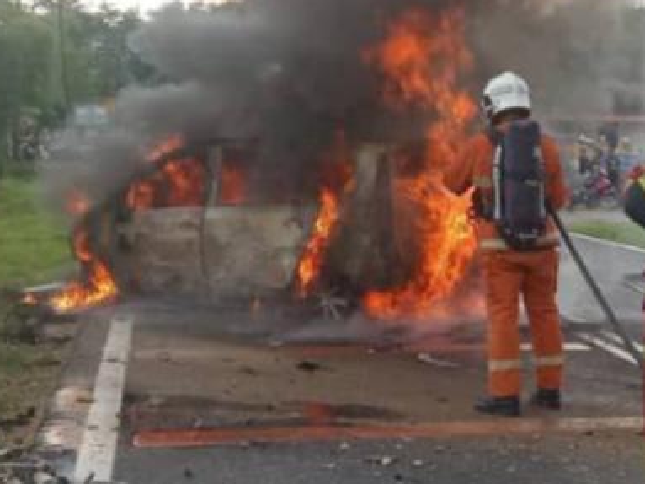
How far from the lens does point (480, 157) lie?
23.6ft

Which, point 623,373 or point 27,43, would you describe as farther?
point 27,43

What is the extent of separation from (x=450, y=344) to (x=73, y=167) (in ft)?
14.1

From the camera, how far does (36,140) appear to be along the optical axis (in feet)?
130

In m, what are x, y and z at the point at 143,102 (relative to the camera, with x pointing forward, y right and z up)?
(12.17, -1.51, 1.21)

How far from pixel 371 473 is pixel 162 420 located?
1505 mm

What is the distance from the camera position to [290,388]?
7.68 meters

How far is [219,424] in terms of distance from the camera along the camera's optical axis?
6746 millimetres

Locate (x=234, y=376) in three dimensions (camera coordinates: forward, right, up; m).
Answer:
(8.08, -0.50, -0.80)

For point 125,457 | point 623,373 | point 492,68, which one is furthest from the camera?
point 492,68

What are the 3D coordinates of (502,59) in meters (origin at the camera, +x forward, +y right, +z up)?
(11.29, 1.52, 1.54)

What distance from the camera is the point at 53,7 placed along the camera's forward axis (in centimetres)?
5282

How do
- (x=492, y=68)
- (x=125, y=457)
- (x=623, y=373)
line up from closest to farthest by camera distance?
1. (x=125, y=457)
2. (x=623, y=373)
3. (x=492, y=68)

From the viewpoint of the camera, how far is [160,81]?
41.9 feet

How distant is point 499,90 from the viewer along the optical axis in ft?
23.4

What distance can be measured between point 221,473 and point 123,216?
6198 millimetres

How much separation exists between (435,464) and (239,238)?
5.32 m

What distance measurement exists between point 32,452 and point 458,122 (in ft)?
18.3

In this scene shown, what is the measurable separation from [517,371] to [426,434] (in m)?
0.72

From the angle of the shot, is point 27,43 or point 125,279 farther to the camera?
point 27,43

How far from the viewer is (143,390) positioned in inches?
300

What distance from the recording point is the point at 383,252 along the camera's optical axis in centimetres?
1029
